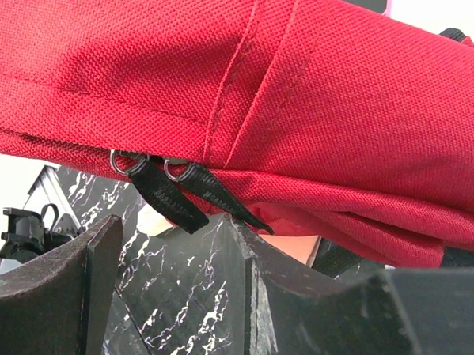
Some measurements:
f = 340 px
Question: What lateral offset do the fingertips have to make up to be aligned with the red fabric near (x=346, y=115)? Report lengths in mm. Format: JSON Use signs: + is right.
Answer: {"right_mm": 60}

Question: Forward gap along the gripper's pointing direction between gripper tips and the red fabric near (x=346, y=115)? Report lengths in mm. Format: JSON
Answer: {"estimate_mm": 6}

